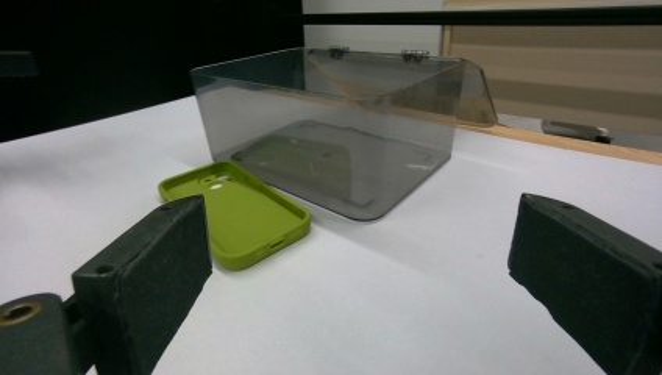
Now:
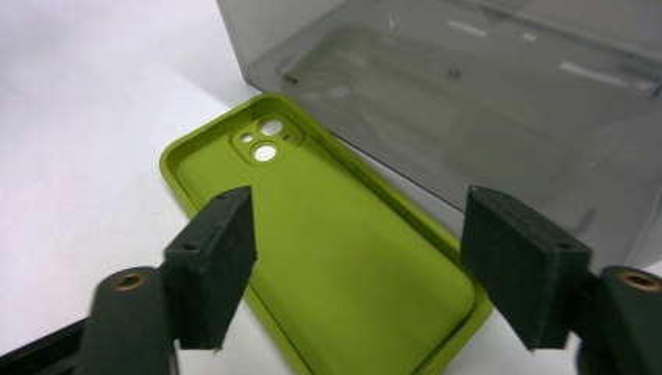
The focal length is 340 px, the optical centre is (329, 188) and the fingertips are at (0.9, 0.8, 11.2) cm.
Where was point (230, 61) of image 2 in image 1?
[206, 153]
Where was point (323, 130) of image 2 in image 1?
[250, 174]
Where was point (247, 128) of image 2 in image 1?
[209, 177]
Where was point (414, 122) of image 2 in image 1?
[299, 173]
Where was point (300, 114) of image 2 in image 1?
[238, 169]
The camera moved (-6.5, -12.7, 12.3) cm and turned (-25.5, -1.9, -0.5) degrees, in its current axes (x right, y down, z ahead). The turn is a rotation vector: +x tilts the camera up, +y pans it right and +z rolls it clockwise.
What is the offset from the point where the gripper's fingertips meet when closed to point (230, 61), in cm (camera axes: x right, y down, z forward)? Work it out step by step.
In image 1: (206, 153)
Lens distortion: small
Without the rotation = (206, 153) rotated by (25.5, 1.9, 0.5) degrees = (201, -19)
Shift in y = -19 - 61 = -80 px
Pixels from centre = -19 - 188 = -207 px
Depth = (focal length * move down - pixels from centre * move ahead) / shift = (340 * (-12.7) - (-207) * 12.3) / (-80) = (-4318 - (-2546.1)) / (-80) = -1771.9 / (-80) = 22.1 cm
Right of the camera = (x - centre x) * depth / focal length = (230 - 329) * 22.1 / 340 = -6.4 cm
Down from the camera = (y - centre y) * depth / focal length = (61 - 188) * 22.1 / 340 = -8.3 cm
Offset = (right, down, depth) - fingertips = (-6.4, -8.3, 22.1) - (0.9, 0.8, 11.2) = (-7.3, -9.1, 10.9) cm
Between the fingers? no
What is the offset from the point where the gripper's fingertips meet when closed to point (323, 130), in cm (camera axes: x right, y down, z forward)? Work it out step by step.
In image 1: (250, 174)
Lens distortion: small
Without the rotation = (250, 174) rotated by (25.5, 1.9, 0.5) degrees = (253, 8)
Shift in y = 8 - 130 = -122 px
Pixels from centre = 8 - 188 = -180 px
Depth = (focal length * move down - pixels from centre * move ahead) / shift = (340 * (-12.7) - (-180) * 12.3) / (-122) = (-4318 - (-2214)) / (-122) = -2104 / (-122) = 17.2 cm
Right of the camera = (x - centre x) * depth / focal length = (323 - 329) * 17.2 / 340 = -0.3 cm
Down from the camera = (y - centre y) * depth / focal length = (130 - 188) * 17.2 / 340 = -2.9 cm
Offset = (right, down, depth) - fingertips = (-0.3, -2.9, 17.2) - (0.9, 0.8, 11.2) = (-1.2, -3.7, 6.0) cm
Between the fingers? no
